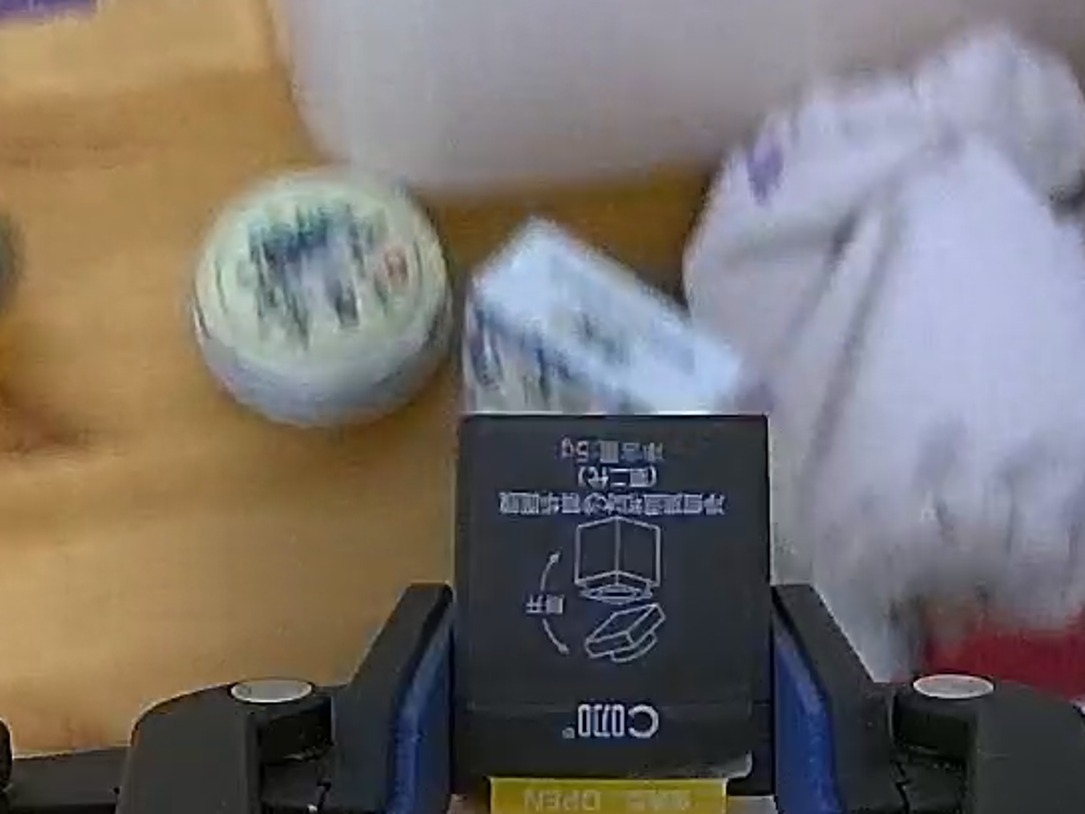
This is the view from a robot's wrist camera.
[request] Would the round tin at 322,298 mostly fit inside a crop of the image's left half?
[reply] yes
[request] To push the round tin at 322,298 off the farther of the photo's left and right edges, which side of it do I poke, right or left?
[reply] left
